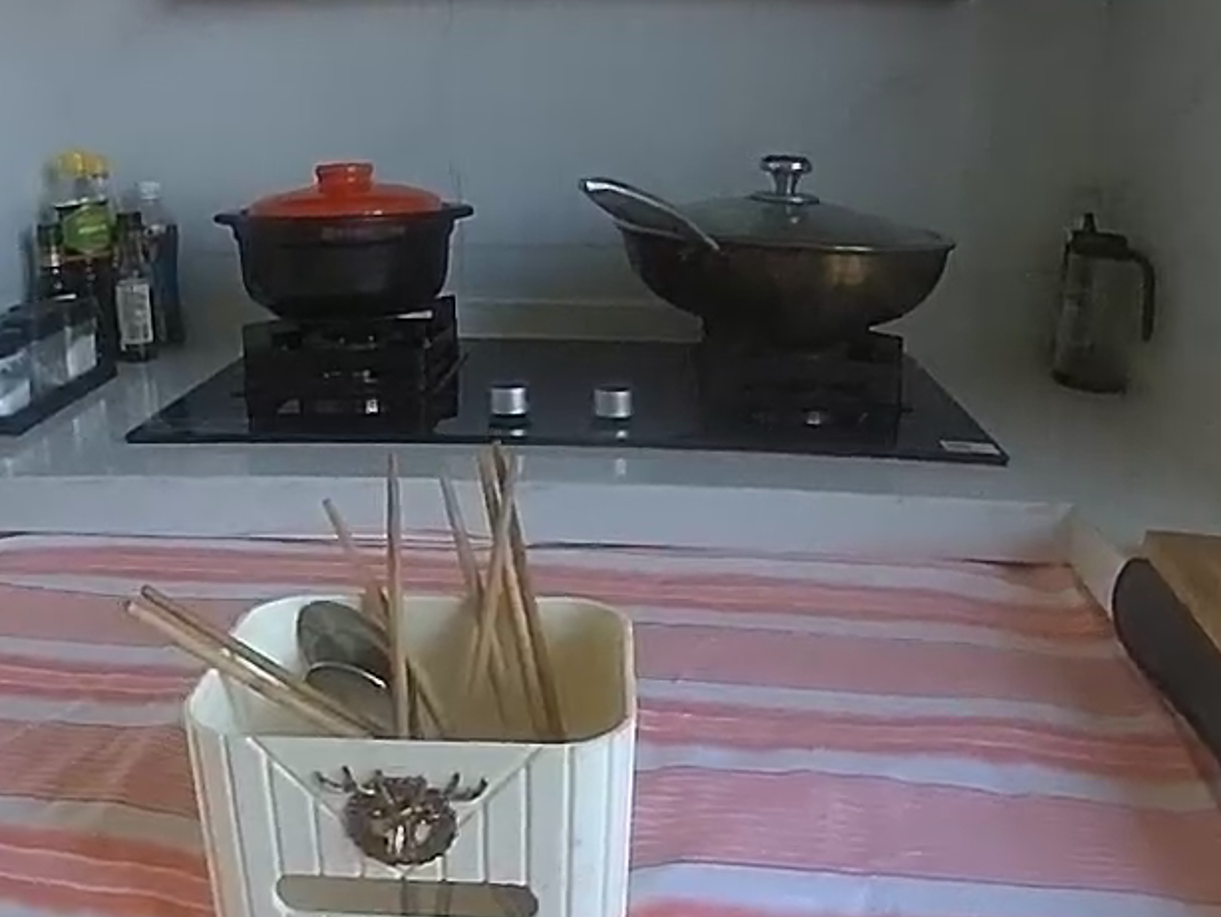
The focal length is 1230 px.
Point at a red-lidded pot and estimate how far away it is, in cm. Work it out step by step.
Position in the image: (352, 241)
Edges: (235, 239), (450, 239)
Span in pixels = 450 − 235 = 215 px
Actual span ≈ 20.6 cm
Depth = focal length × actual span ÷ span in pixels = 1230 × 20.6 ÷ 215 = 117.9 cm
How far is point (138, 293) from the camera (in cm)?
136.3
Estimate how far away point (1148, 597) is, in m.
0.68
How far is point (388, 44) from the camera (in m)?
1.31
